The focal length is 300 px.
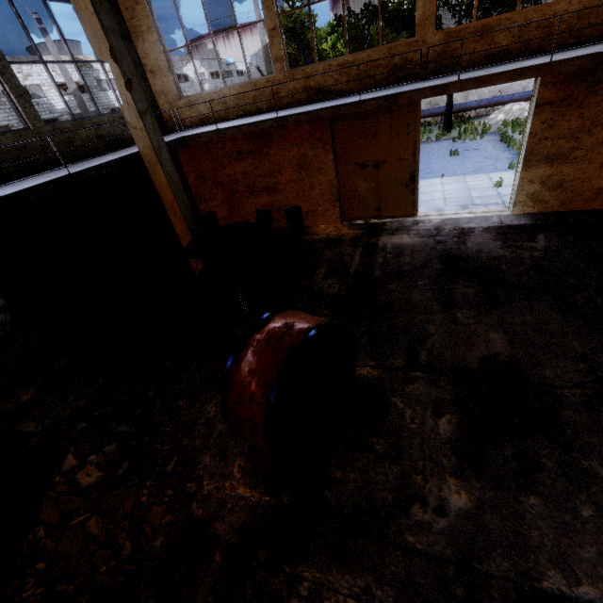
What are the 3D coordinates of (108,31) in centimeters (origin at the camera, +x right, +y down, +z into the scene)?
(-386, -541, 604)

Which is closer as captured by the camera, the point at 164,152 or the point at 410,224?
the point at 164,152

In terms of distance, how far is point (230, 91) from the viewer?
32.9 feet

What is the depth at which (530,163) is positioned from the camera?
28.8 ft

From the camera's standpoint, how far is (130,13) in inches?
375

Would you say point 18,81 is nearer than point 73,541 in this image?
No

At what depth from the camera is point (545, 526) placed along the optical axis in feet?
11.4

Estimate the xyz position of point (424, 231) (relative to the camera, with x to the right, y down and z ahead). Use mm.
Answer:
(4037, -2304, 9898)

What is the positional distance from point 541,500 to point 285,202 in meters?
10.9

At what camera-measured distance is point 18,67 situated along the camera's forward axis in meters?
25.2

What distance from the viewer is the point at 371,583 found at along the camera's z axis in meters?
3.37

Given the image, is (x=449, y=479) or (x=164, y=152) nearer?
(x=449, y=479)

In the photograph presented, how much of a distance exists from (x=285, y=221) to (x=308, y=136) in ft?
10.9

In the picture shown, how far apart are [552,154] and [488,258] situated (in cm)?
374

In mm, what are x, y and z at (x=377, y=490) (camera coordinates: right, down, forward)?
(1031, 2567, 4098)

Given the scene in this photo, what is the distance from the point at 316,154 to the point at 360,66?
2.72 metres

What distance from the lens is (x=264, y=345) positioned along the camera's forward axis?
3.85 m

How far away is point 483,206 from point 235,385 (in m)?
11.4

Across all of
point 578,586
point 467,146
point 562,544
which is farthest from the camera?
point 467,146

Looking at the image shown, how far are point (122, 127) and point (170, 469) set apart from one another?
33.7 ft

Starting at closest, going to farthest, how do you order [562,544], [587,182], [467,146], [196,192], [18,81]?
[562,544] → [18,81] → [587,182] → [196,192] → [467,146]

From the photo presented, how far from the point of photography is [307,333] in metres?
3.85

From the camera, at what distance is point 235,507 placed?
4266 mm
